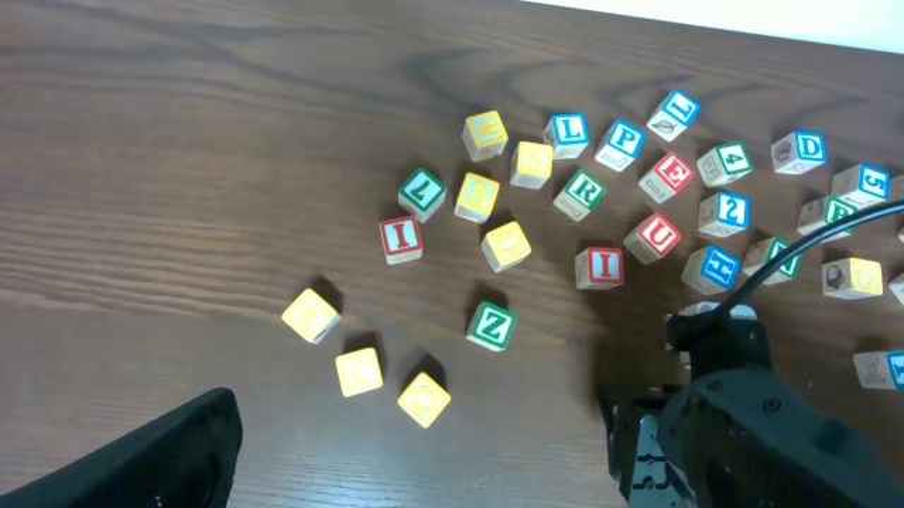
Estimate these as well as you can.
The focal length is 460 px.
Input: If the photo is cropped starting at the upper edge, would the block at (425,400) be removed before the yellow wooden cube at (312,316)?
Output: no
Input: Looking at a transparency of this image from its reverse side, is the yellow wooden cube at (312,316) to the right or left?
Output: right
